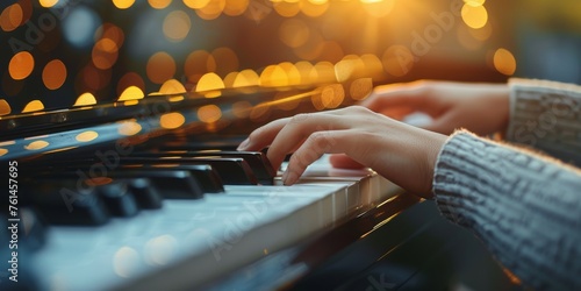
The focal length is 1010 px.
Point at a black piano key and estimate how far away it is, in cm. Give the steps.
Location: (219, 163)
Opposite edges: (122, 157), (253, 174)
Apparent size = √((253 − 122)² + (174 − 157)²) = 132 px
Actual size ≈ 8.0 cm
Distance from the camera = focal length × actual size / apparent size = 1010 × 8.0 / 132 = 61.2 cm
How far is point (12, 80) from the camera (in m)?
0.627
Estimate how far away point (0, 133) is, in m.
0.593
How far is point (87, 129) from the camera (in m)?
0.639
